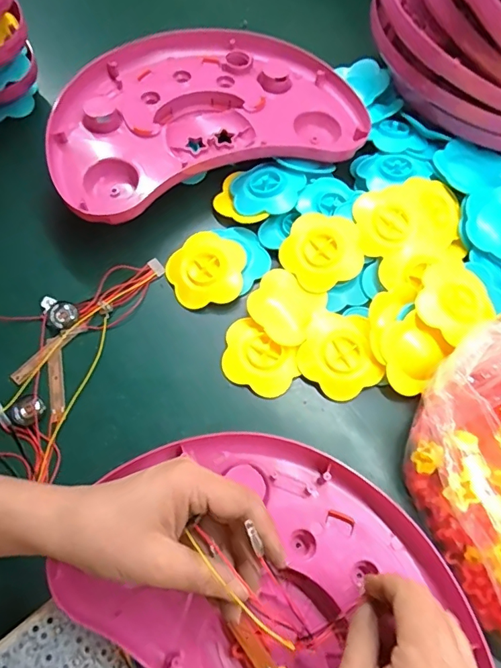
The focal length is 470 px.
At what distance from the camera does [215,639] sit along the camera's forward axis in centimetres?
33.7

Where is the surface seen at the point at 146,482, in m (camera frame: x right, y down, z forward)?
(-0.063, 0.089, 0.287)

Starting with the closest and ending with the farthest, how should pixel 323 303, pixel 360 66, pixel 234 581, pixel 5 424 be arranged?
1. pixel 234 581
2. pixel 5 424
3. pixel 323 303
4. pixel 360 66

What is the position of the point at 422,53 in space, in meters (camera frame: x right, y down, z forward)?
(0.182, -0.297, 0.497)

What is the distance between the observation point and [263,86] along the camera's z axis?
546mm

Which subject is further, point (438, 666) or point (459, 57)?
point (459, 57)

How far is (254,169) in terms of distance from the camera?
514mm

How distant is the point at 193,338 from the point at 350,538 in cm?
22.4

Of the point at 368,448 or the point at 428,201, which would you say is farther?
the point at 428,201

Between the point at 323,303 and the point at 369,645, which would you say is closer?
the point at 369,645

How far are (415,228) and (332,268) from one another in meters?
0.094

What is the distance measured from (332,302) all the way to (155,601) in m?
0.301

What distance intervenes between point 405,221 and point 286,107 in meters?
0.202

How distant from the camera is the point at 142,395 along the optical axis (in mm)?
439

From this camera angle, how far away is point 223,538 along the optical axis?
0.312 meters

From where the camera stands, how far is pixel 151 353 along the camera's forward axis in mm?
454

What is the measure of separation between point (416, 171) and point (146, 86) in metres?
0.317

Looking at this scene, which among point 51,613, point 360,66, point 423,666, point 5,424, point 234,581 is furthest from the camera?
point 360,66

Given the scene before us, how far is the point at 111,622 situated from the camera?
12.87 inches

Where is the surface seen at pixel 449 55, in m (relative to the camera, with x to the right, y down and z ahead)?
(0.204, -0.286, 0.483)

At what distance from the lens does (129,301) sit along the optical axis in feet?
1.532

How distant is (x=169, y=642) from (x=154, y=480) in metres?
0.130

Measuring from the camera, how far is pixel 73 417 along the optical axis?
16.49 inches
